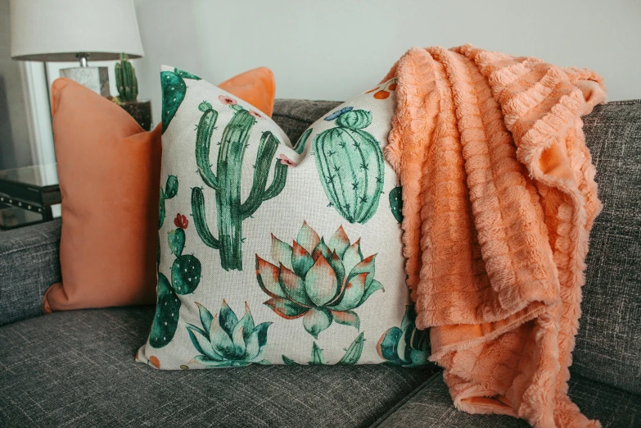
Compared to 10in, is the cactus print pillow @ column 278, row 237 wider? yes
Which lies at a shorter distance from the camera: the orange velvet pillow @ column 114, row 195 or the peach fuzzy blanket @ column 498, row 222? The peach fuzzy blanket is nearer the lens.
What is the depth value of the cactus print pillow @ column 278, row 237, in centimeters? The cactus print pillow @ column 278, row 237 sits about 115.7cm away.
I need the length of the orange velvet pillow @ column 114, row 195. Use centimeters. That's around 53.8cm.
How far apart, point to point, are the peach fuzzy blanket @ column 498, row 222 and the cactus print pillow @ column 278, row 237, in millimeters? Estimated: 335mm.
